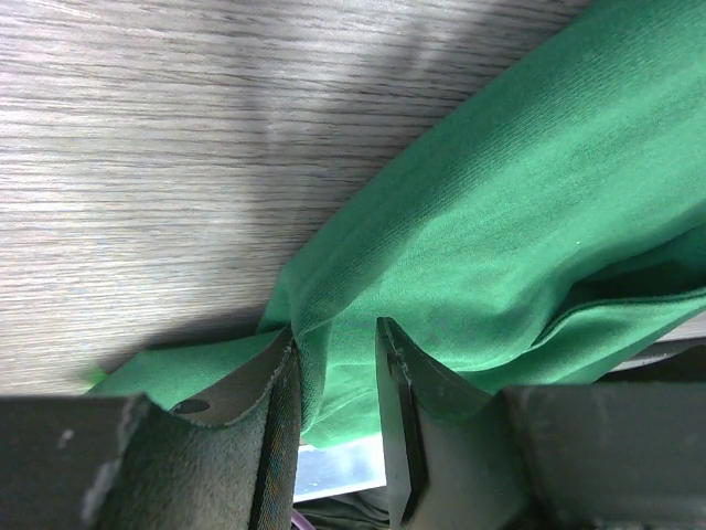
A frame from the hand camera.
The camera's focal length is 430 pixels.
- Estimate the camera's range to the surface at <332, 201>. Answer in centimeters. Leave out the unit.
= 11.9
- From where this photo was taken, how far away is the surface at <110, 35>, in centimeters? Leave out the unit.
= 7.3
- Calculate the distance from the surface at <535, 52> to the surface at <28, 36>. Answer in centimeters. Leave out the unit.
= 9.5
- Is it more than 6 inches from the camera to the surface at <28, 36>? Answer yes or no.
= No.
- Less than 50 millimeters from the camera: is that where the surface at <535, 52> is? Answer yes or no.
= No.
